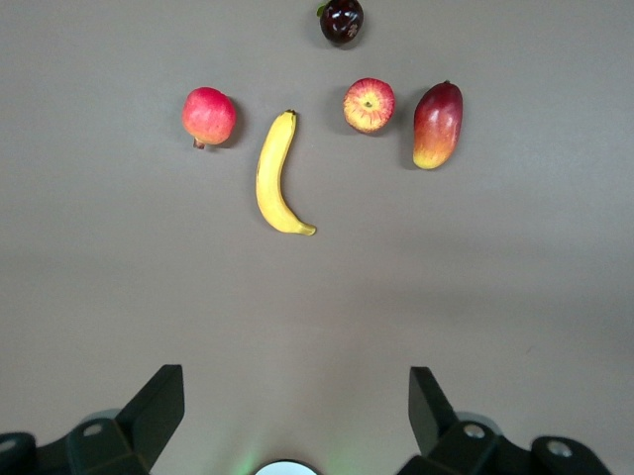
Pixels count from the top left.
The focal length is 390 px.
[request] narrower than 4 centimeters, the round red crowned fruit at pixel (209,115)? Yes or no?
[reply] No
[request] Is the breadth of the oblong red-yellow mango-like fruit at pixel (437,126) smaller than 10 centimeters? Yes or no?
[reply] Yes
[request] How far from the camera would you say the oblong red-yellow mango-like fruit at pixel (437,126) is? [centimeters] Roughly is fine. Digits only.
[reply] 53
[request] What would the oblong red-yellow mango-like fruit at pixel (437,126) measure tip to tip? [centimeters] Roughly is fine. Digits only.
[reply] 11
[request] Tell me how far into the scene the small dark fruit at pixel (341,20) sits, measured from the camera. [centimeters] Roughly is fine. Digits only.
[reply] 52
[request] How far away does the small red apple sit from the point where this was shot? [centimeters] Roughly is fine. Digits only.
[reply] 52
